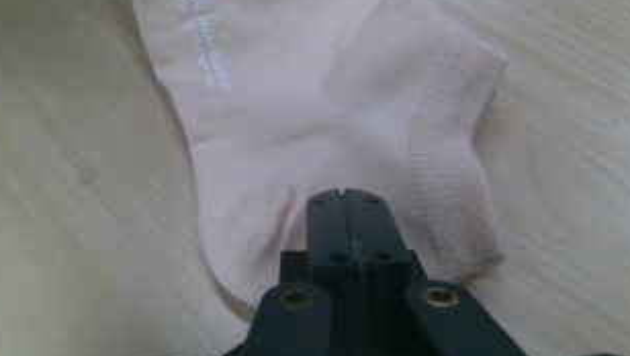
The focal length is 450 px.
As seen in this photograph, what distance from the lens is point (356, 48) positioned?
134 millimetres

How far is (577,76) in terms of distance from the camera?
0.153 m

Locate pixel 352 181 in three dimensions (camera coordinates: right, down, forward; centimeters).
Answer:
(0.9, 0.1, 10.6)

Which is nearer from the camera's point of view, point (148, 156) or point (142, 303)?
point (142, 303)

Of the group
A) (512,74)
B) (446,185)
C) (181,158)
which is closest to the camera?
(446,185)

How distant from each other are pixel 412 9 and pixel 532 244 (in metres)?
0.074

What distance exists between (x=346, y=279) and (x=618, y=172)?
10.4cm

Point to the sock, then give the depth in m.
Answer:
(281, 86), 0.134 m

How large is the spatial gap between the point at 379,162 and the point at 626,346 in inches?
2.90

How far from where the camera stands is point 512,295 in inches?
4.37

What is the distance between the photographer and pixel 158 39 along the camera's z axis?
0.152m

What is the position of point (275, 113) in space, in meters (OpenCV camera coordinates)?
(-0.011, -0.018, 0.126)

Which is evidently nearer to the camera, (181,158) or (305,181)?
(305,181)

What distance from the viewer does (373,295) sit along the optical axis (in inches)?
2.88

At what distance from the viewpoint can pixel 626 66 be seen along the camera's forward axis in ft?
0.513

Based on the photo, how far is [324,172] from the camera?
4.33 inches

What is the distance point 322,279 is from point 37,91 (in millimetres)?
131

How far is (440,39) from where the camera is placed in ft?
0.389
